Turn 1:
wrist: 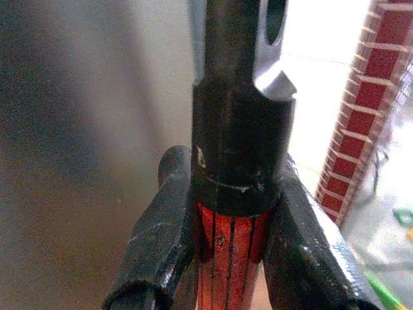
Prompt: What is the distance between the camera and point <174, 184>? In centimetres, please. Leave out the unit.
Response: 7.2

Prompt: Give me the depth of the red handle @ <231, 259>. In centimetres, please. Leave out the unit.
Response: 7.3

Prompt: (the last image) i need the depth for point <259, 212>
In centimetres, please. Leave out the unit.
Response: 6.5

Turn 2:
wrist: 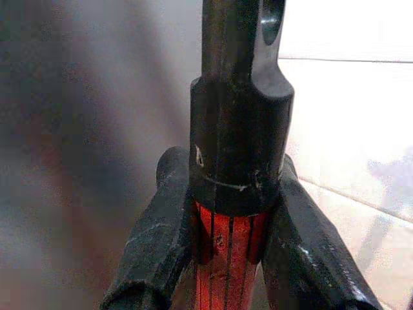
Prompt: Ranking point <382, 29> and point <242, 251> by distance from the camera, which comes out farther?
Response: point <382, 29>

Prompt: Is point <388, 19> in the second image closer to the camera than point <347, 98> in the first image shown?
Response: Yes

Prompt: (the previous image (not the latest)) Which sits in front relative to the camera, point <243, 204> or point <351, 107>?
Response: point <243, 204>

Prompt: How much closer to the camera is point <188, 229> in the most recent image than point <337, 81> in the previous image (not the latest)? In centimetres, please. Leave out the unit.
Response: 35.7

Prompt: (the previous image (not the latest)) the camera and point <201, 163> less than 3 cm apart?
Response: No

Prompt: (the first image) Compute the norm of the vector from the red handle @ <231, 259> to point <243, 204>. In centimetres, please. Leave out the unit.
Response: 2.0

